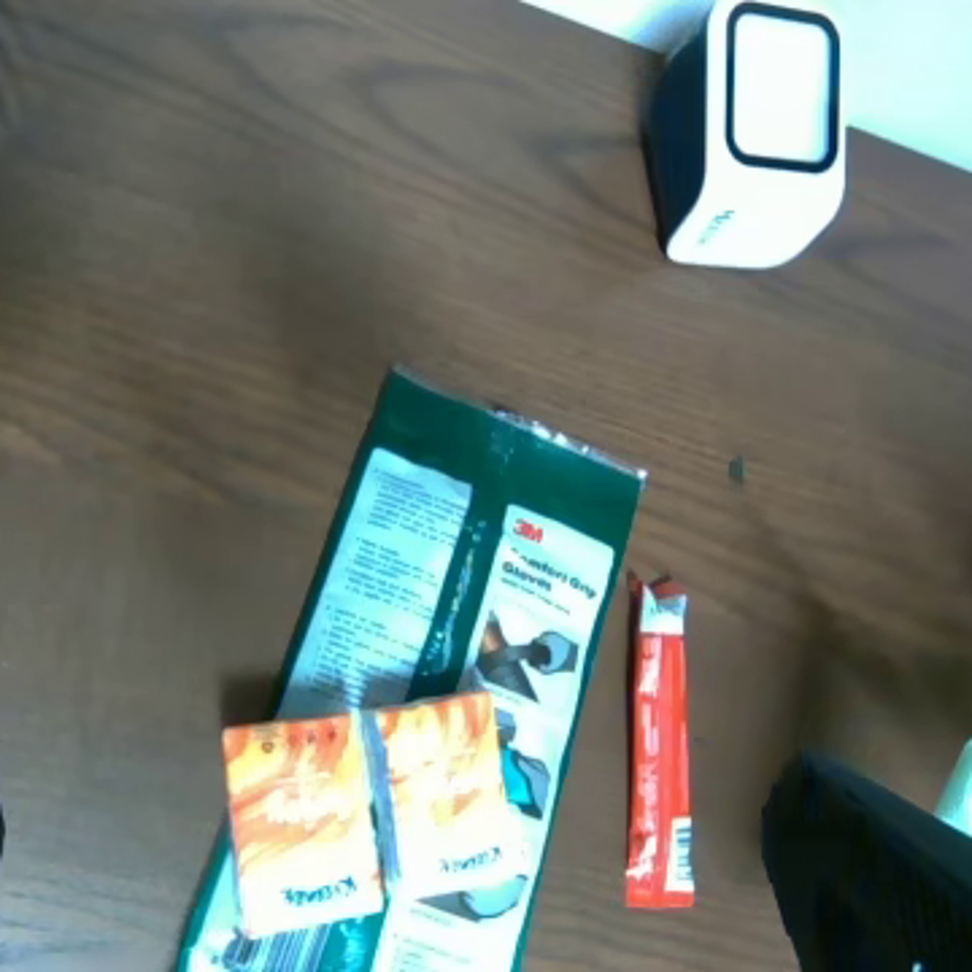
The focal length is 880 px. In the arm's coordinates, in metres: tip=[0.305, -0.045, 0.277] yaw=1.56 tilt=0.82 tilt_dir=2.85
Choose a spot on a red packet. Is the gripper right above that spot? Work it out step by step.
Red packet: pixel (660, 819)
Spot straight below the gripper: (172, 782)
Offset right in the image ≈ 0.217 m
Offset up in the image ≈ -0.016 m
Image right, in the arm's axes = (cos(yaw), sin(yaw)) = (cos(1.56), sin(1.56)) = (0.011, 1.000)
Image up, in the arm's axes = (-sin(yaw), cos(yaw)) = (-1.000, 0.011)
Move = offset right × image right + offset up × image up = 0.217 × (0.011, 1.000) + (-0.016) × (-1.000, 0.011) = (0.018, 0.217) m
New position = tip + move = (0.305, -0.045) + (0.018, 0.217) = (0.323, 0.172) m
Length of the move = √(0.018² + 0.217²) = 0.218 m
Lined up (within 0.02 m)? 0.218 ≥ 0.02, so no
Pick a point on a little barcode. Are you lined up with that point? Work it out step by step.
Little barcode: pixel (679, 868)
Spot straight below the gripper: (172, 782)
Offset right in the image ≈ 0.226 m
Offset up in the image ≈ -0.037 m
Image right, in the arm's axes = (cos(yaw), sin(yaw)) = (cos(1.56), sin(1.56)) = (0.011, 1.000)
Image up, in the arm's axes = (-sin(yaw), cos(yaw)) = (-1.000, 0.011)
Move = offset right × image right + offset up × image up = 0.226 × (0.011, 1.000) + (-0.037) × (-1.000, 0.011) = (0.039, 0.226) m
New position = tip + move = (0.305, -0.045) + (0.039, 0.226) = (0.344, 0.181) m
Length of the move = √(0.039² + 0.226²) = 0.229 m
Lined up (within 0.02 m)? 0.229 ≥ 0.02, so no
